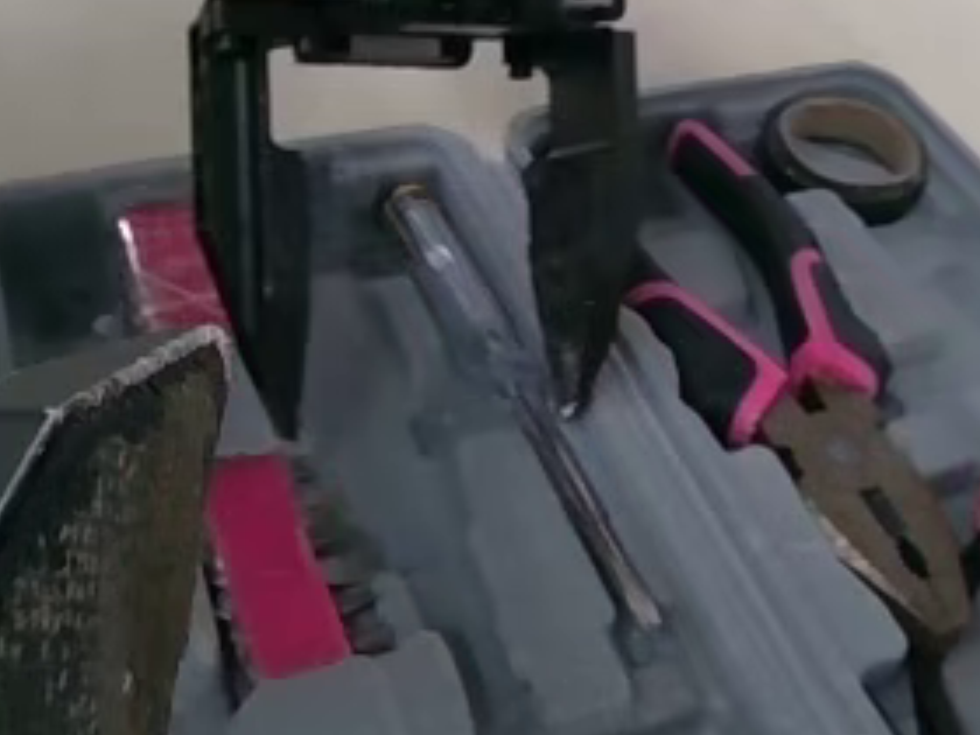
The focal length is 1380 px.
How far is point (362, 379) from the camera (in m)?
0.289
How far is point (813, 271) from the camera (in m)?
0.307
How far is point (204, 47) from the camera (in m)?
0.243
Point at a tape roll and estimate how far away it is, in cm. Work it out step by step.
Pixel: (834, 145)
Edge pixels: (769, 118), (923, 186)
Apparent size = √((923 - 769)² + (186 - 118)²) = 168 px
Actual size ≈ 4.2 cm
Distance = focal length × actual size / apparent size = 1380 × 4.2 / 168 = 34.5 cm
